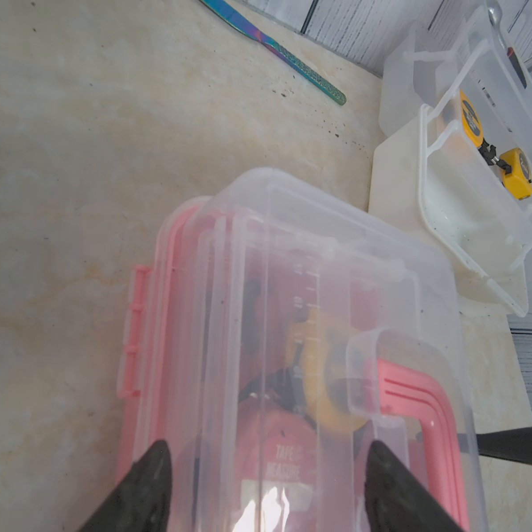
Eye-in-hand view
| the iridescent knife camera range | 13.5 in |
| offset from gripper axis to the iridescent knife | 2.9 in to the right / 4.8 in up |
